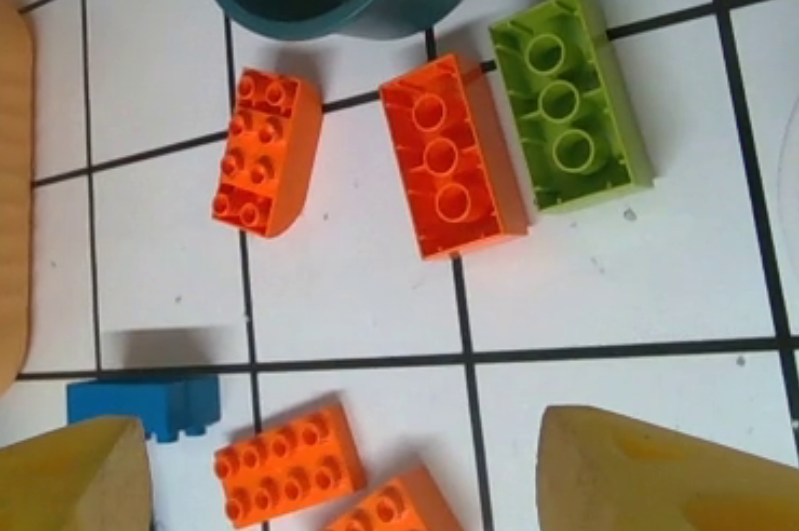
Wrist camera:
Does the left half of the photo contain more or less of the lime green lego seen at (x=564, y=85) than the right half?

less

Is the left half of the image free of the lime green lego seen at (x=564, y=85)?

yes

